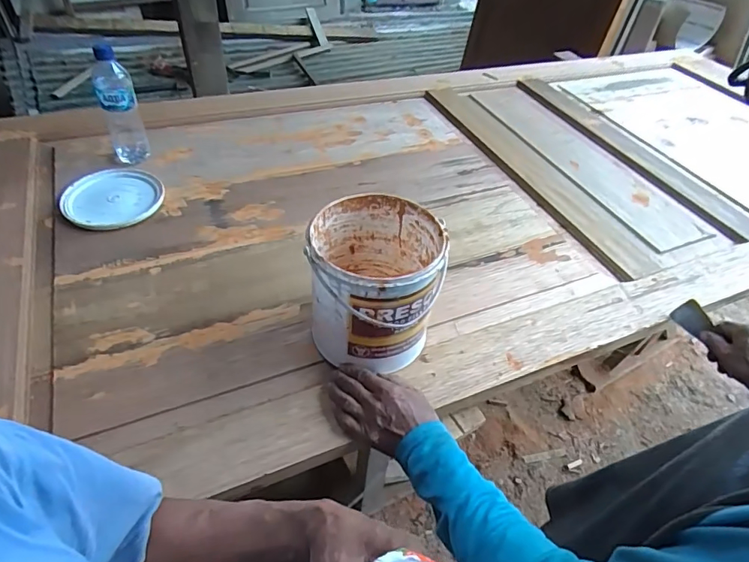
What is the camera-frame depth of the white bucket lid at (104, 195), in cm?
88.9
